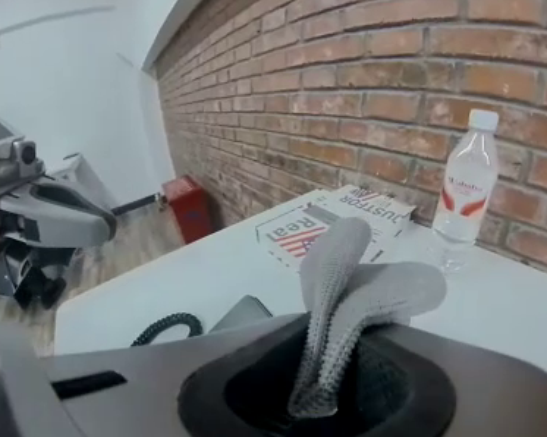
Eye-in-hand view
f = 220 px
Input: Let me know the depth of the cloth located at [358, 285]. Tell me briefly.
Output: Roughly 102 mm.
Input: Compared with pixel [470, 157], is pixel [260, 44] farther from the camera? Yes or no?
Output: Yes
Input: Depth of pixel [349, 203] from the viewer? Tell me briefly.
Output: Around 409 mm.
